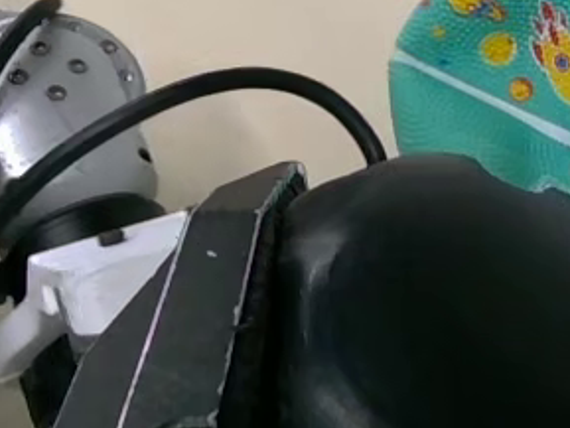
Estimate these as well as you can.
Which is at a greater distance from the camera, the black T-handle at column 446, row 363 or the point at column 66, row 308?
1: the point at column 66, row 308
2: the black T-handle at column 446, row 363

1

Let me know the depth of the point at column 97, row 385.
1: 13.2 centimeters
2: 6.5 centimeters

2

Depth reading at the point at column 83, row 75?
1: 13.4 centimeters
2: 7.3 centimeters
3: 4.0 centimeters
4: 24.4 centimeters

4

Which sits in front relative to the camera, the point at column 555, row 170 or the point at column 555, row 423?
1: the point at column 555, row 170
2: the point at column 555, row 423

2

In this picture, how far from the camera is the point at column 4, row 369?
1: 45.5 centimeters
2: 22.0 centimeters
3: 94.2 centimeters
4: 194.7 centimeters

2

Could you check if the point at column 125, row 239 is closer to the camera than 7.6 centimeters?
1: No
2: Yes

1

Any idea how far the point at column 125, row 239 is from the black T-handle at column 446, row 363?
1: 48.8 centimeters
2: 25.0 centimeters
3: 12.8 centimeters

3

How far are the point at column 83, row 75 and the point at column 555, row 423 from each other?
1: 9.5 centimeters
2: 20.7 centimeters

2

